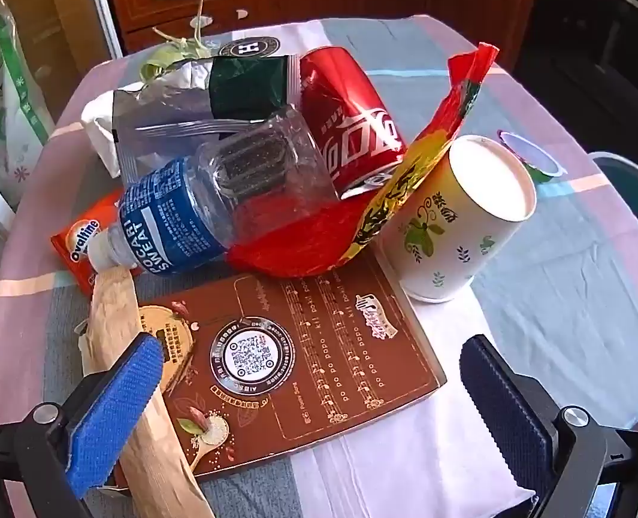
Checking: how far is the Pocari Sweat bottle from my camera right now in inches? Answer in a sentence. From the viewpoint of this photo, the Pocari Sweat bottle is 7.0 inches away.
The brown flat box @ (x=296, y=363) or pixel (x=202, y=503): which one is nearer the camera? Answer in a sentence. Checking the brown flat box @ (x=296, y=363) against pixel (x=202, y=503), the one with less depth is pixel (x=202, y=503).
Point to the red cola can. (x=350, y=118)
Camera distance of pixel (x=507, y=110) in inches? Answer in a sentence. Judging by eye, pixel (x=507, y=110) is 13.7 inches from the camera.
